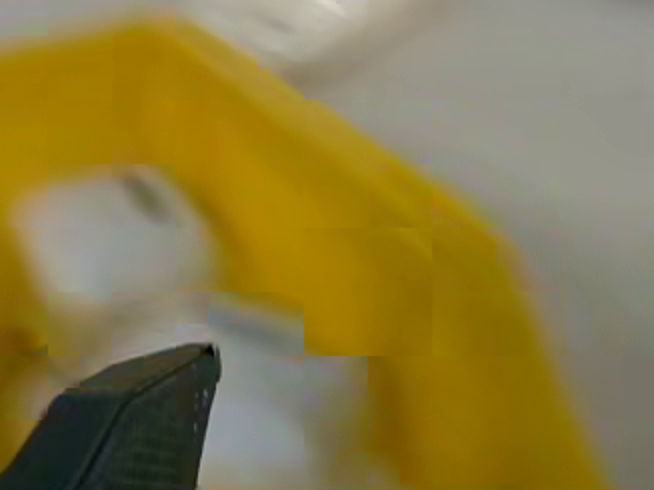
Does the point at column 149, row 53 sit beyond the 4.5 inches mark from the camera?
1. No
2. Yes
2.

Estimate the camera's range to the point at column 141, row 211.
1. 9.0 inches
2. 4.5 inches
1.

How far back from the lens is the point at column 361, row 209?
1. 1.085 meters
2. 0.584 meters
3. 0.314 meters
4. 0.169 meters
4.

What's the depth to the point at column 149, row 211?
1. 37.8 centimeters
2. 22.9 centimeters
2.

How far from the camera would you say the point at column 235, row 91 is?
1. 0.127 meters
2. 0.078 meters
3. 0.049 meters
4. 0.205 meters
4.

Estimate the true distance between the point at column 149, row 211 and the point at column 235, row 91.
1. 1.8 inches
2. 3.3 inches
1.

